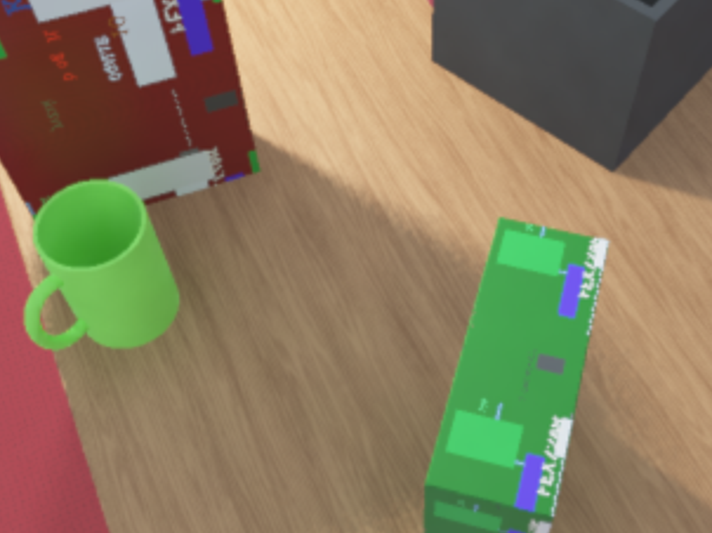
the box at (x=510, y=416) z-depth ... 18.4 in
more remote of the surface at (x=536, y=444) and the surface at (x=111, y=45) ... the surface at (x=111, y=45)
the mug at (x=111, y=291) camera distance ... 26.3 in
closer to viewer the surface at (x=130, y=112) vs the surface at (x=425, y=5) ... the surface at (x=130, y=112)
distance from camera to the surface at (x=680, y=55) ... 29.7 in
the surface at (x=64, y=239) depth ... 27.8 in
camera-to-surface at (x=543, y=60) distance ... 30.2 in
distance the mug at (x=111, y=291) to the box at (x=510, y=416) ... 12.6 in
